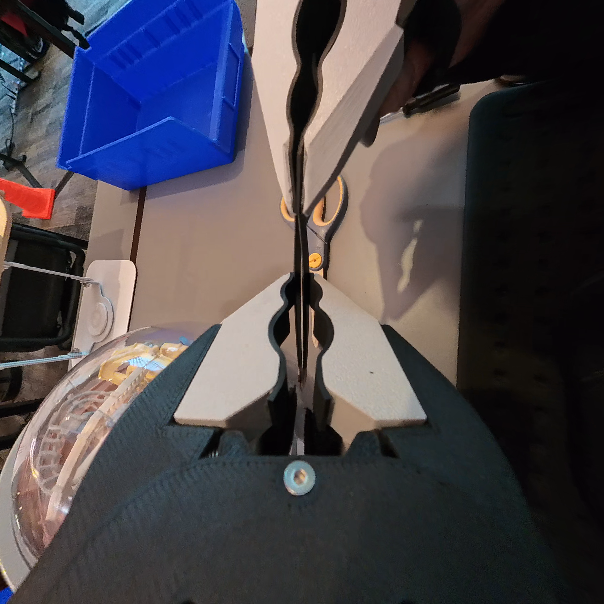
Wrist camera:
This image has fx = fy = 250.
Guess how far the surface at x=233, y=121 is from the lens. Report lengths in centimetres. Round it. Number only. 35
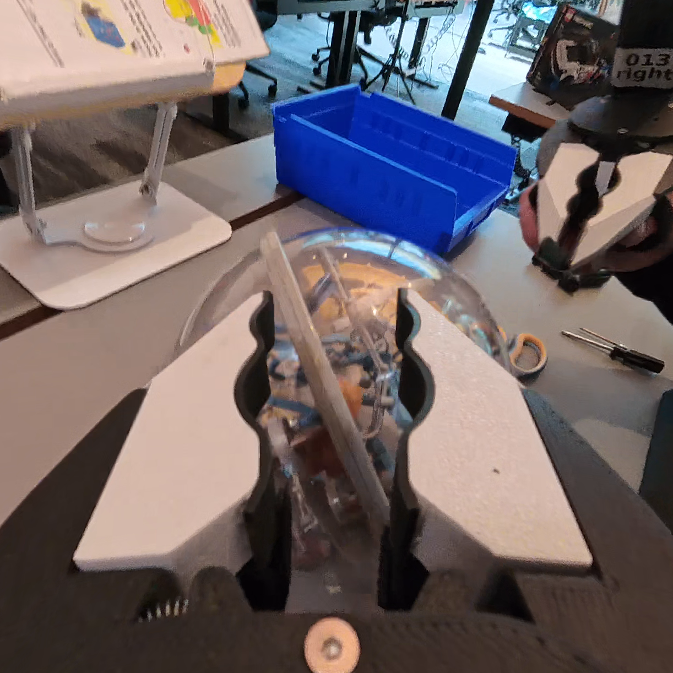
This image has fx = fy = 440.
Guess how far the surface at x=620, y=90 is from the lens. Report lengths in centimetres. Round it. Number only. 31
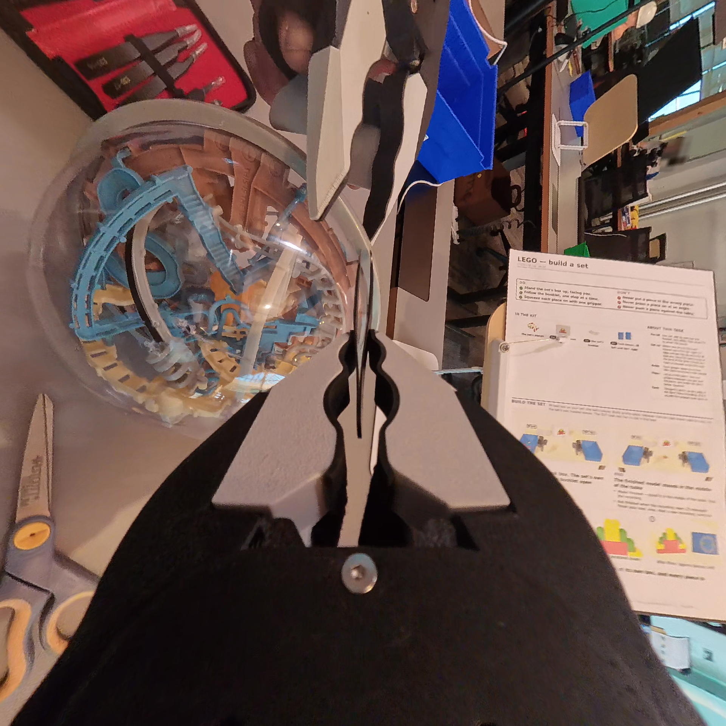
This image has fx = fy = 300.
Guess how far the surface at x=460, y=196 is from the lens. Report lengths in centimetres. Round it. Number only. 221
